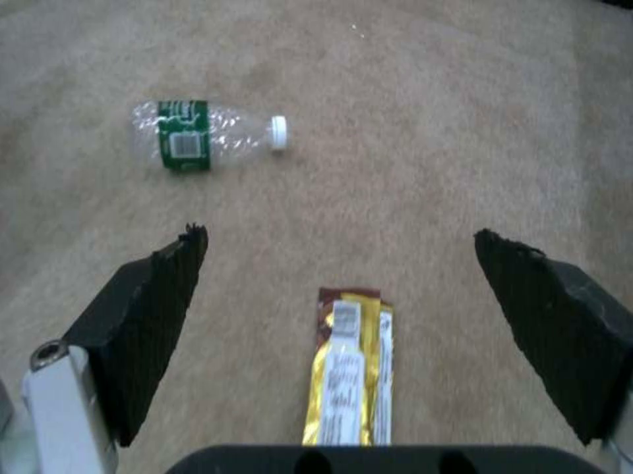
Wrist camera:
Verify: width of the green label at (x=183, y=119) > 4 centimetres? Yes.
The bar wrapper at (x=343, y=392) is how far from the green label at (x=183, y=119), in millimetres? Around 277 millimetres.
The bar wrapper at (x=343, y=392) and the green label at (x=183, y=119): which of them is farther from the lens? The green label.
